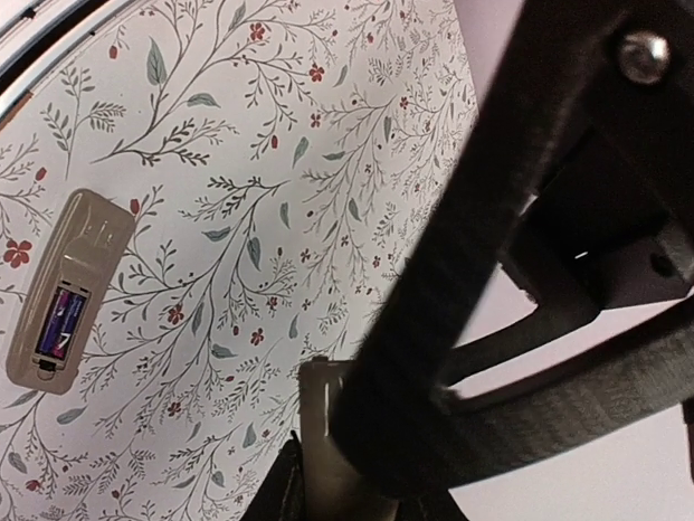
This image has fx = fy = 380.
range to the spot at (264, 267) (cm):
34.0
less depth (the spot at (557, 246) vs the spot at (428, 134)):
spot at (557, 246)
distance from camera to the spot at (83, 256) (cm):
18.9
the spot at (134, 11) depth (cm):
18.4
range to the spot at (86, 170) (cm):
19.5
